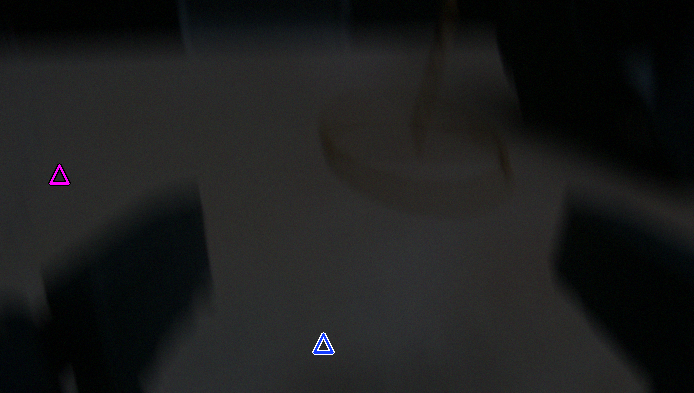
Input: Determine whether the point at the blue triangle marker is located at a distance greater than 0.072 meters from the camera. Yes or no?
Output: Yes.
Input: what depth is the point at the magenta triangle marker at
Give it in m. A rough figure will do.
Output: Around 0.23 meters.
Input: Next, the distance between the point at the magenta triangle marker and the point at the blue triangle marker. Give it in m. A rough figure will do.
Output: Around 0.20 meters.
